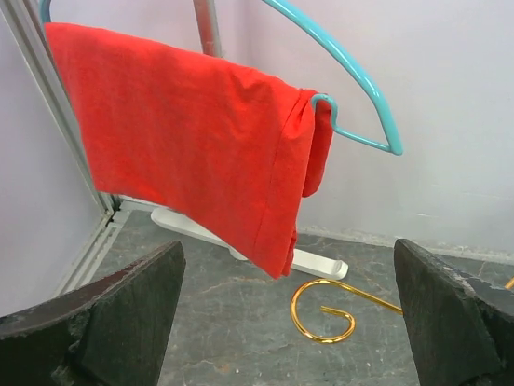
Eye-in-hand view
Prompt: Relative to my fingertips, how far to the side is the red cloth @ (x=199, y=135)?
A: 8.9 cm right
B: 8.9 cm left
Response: B

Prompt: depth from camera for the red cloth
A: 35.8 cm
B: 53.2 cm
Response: A

